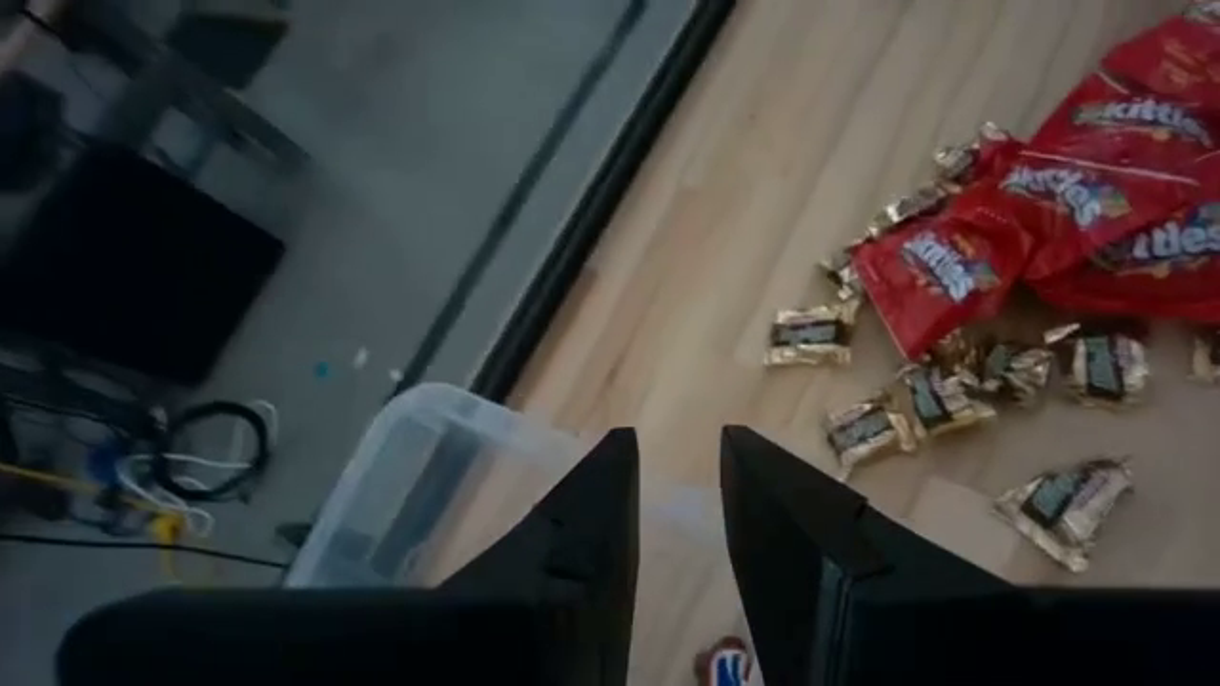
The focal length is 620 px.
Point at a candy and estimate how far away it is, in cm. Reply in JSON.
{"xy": [1057, 507], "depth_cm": 25.4}
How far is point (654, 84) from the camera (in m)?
0.453
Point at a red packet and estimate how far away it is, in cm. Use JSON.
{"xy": [938, 269], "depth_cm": 28.7}
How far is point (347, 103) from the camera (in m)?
2.467
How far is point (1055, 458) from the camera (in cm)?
27.1
